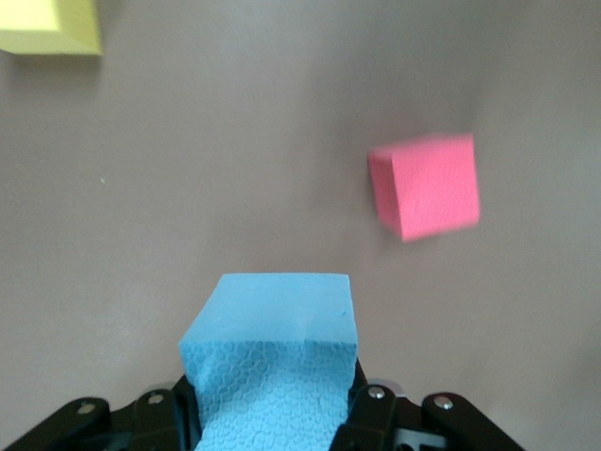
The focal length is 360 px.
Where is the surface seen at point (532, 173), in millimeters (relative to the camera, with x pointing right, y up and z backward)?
(202, 47, -316)

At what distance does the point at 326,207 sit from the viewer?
0.309 m

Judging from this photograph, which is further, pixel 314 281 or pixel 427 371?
pixel 427 371

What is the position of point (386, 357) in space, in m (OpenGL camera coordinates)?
(0.081, -0.126, -0.350)

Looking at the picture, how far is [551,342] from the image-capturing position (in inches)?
14.13

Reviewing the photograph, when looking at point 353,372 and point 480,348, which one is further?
point 480,348

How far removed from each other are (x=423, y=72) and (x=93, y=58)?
0.252m

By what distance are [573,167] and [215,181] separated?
311mm

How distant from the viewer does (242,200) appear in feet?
0.990

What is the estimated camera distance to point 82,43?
241 millimetres

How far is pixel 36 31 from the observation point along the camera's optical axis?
0.709ft

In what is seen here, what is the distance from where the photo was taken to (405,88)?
290 millimetres

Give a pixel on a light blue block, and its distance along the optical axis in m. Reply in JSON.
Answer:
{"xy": [272, 371], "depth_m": 0.119}

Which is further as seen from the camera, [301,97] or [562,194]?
[562,194]

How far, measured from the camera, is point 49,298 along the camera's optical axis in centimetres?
30.6

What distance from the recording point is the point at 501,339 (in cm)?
35.5

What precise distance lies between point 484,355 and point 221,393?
323 millimetres

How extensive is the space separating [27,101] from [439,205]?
31.0 cm
